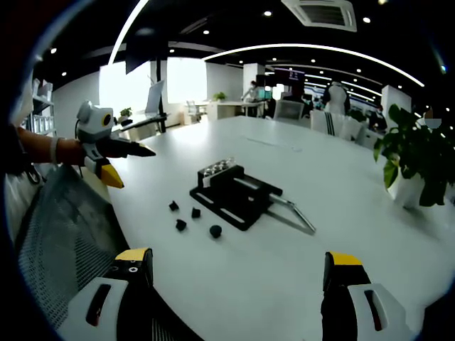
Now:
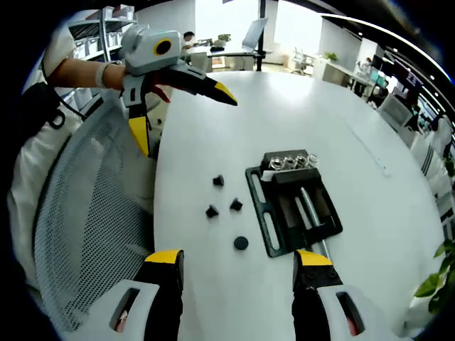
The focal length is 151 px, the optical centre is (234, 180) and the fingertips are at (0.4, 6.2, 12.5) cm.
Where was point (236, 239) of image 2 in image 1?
[211, 229]
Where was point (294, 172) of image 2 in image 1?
[223, 172]
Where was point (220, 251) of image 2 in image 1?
[202, 246]
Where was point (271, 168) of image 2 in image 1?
[206, 175]
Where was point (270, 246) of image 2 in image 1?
[238, 223]
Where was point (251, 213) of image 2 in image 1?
[209, 213]
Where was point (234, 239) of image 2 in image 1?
[209, 230]
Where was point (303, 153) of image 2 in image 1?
[223, 161]
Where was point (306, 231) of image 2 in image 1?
[254, 202]
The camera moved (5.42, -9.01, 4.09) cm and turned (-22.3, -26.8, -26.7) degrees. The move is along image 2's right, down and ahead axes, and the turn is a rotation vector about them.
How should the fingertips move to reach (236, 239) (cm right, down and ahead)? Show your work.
In image 1: (211, 229)
Lens distortion: small
With the camera's turn undone = (211, 229) rotated by (22.3, 26.8, 26.7) degrees = (275, 171)
Parallax in y = 171 - 239 = -68 px
Pixels from centre = 171 - 180 = -9 px
Depth = (focal length * move down - pixels from centre * move ahead) / parallax = (151 * (-9.01) - (-9) * 4.09) / (-68) = (-1360.51 - (-36.81)) / (-68) = -1323.7 / (-68) = 19.5 cm
Right of the camera ~ 0.2 cm
Down from the camera ~ 8.0 cm
Offset = (right, down, depth) - fingertips = (0.2, 8.0, 19.5) - (0.4, 6.2, 12.5) = (-0.2, 1.8, 7.0) cm
Is that point where the fingertips would close? no
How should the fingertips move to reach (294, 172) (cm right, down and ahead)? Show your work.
In image 1: (223, 172)
Lens distortion: small
With the camera's turn undone = (223, 172) rotated by (22.3, 26.8, 26.7) degrees = (320, 120)
Parallax in y = 120 - 172 = -52 px
Pixels from centre = 120 - 180 = -60 px
Depth = (focal length * move down - pixels from centre * move ahead) / parallax = (151 * (-9.01) - (-60) * 4.09) / (-52) = (-1360.51 - (-245.4)) / (-52) = -1115.11 / (-52) = 21.4 cm
Right of the camera ~ 9.0 cm
Down from the camera ~ -1.2 cm
Offset = (right, down, depth) - fingertips = (9.0, -1.2, 21.4) - (0.4, 6.2, 12.5) = (8.6, -7.4, 8.9) cm
Is that point where the fingertips would close? no
